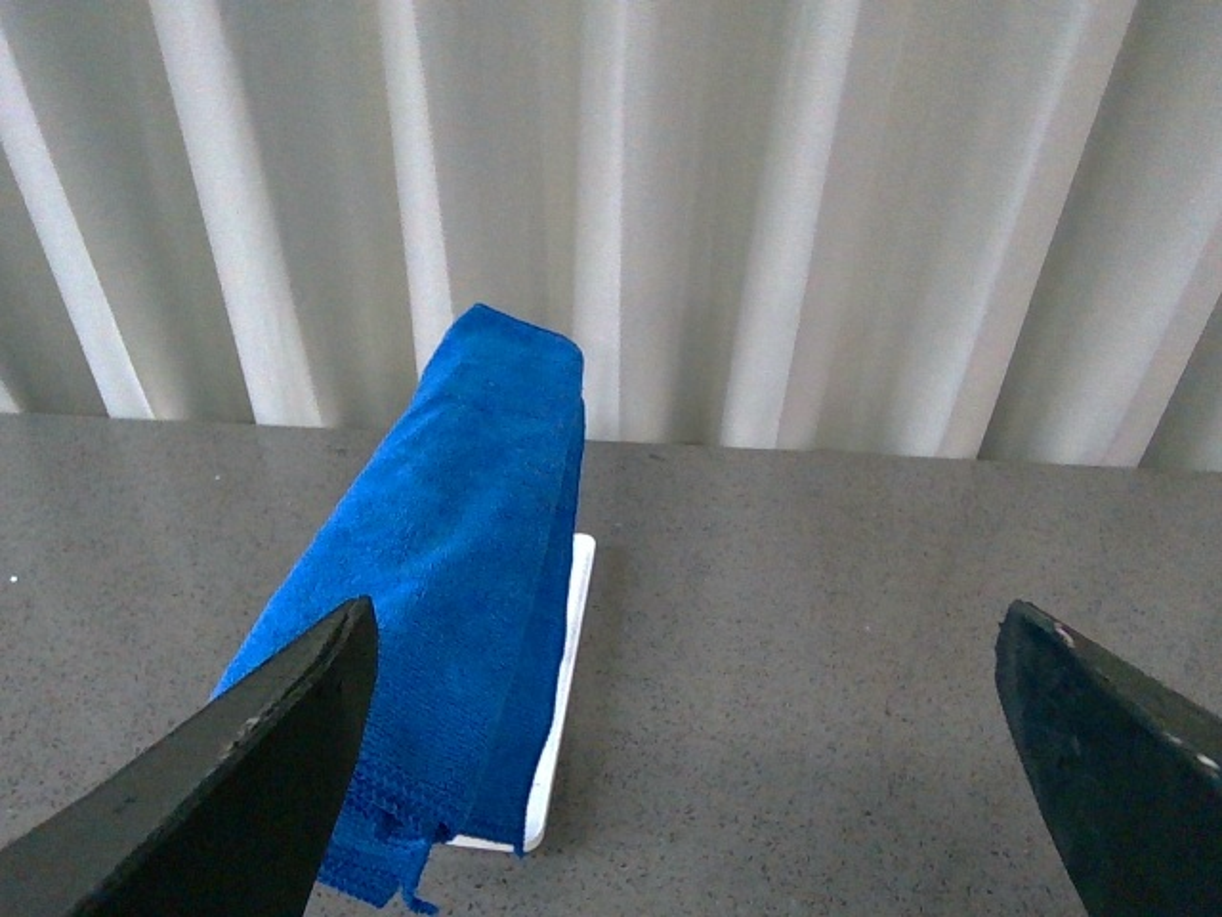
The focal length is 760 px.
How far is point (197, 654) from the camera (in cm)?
46.8
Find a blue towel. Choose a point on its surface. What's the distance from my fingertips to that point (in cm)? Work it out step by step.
Where the fingertips would meet: at (676, 630), depth ≈ 10.2 cm
Blue towel: at (451, 530), depth ≈ 33.6 cm
Ahead = object depth − fingertip depth = 33.6 − 10.2 = 23.4 cm
Right of the fingertips ≈ -7.9 cm
Down from the fingertips ≈ 0.5 cm
Total distance = √(ahead² + right² + down²) = √(23.4² + (-7.9)² + 0.5²) = 24.7 cm
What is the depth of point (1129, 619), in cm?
53.2
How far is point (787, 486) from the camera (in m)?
0.664
